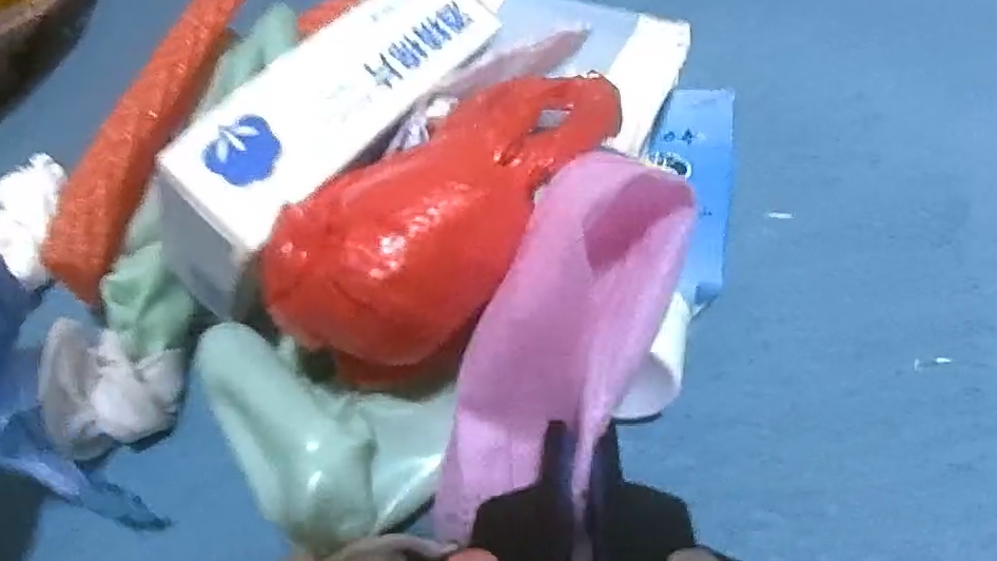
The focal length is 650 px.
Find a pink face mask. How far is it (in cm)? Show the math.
Position in the image: (577, 279)
Endpoints: (479, 319), (630, 388)
Span in pixels = √((630 − 479)² + (388 − 319)²) = 166 px
Actual span ≈ 3.0 cm
Distance from the camera = focal length × actual span ÷ span in pixels = 650 × 3.0 ÷ 166 = 11.7 cm
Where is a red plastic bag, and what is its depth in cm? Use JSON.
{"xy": [408, 248], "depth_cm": 11.1}
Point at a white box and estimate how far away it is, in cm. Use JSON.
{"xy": [324, 111], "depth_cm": 13.5}
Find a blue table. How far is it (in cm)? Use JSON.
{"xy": [945, 185], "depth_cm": 19.3}
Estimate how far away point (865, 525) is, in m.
0.131
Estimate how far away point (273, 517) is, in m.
0.121
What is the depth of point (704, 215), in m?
0.188
